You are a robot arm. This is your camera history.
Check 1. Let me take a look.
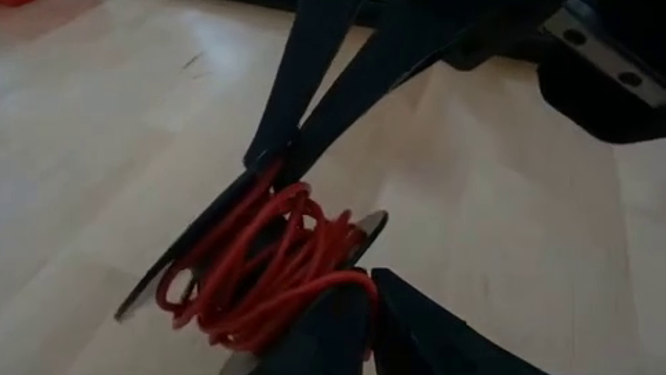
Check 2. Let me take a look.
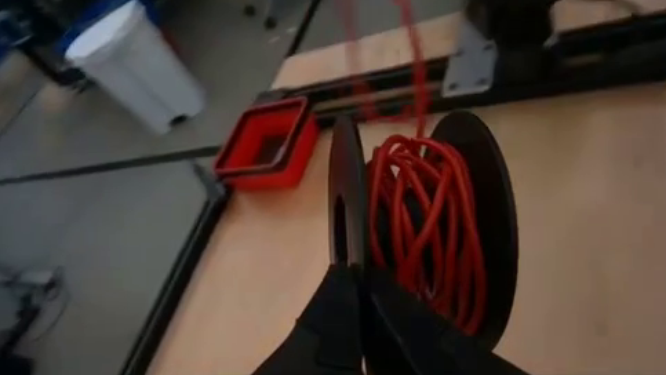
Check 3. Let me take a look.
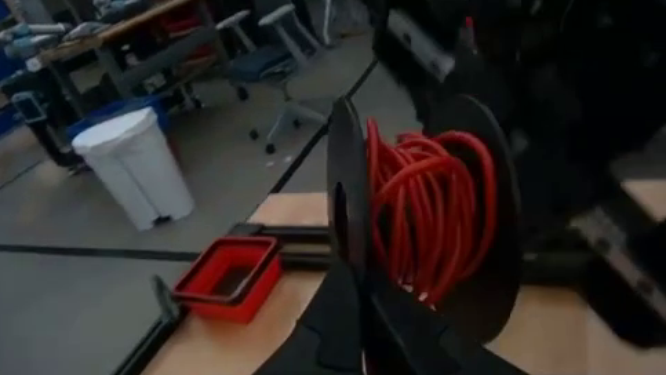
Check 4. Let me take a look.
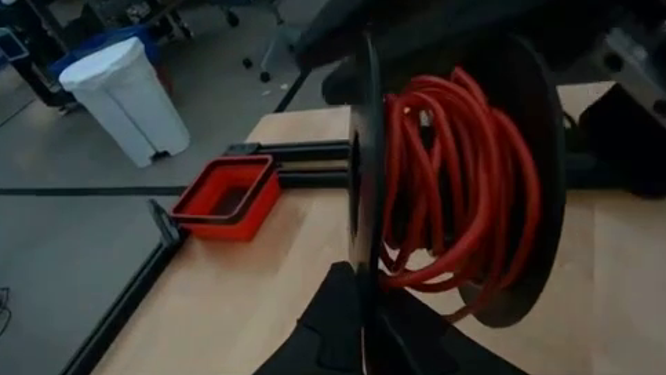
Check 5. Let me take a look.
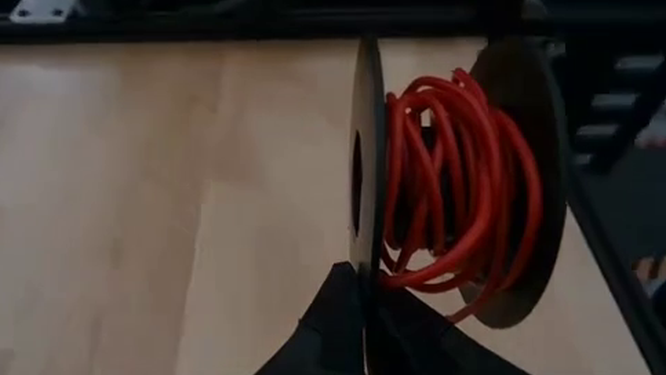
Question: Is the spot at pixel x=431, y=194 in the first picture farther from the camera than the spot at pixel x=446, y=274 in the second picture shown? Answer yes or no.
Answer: yes

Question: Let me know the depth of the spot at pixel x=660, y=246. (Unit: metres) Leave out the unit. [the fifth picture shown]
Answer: 1.250

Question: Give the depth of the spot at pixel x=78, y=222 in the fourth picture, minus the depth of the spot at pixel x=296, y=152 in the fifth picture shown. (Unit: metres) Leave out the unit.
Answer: 2.114

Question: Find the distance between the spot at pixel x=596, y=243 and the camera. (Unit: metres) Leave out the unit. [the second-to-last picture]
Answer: 0.388

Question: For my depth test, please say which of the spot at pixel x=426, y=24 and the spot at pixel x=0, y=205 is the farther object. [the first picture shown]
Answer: spot at pixel x=0, y=205

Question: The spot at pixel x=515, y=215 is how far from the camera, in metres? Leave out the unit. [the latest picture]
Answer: 0.099

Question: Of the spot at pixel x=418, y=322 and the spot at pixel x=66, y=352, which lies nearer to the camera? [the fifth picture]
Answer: spot at pixel x=418, y=322

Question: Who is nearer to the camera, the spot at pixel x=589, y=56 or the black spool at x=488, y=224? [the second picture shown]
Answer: black spool at x=488, y=224

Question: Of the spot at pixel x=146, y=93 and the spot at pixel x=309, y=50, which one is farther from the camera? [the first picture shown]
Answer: spot at pixel x=146, y=93

